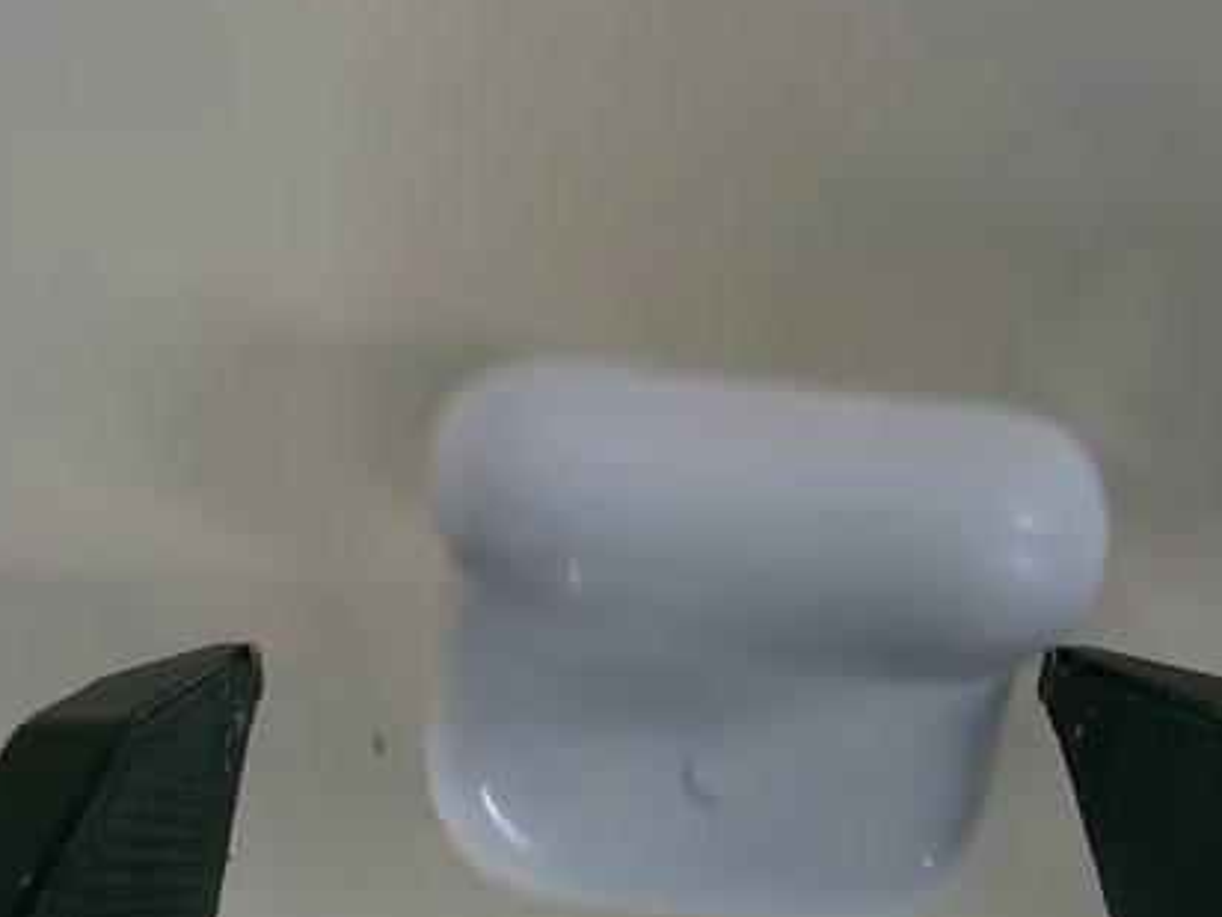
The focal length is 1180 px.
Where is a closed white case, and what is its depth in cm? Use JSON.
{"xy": [754, 642], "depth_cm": 9.4}
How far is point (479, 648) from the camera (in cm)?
10.1
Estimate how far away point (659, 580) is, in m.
0.09
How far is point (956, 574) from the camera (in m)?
0.09
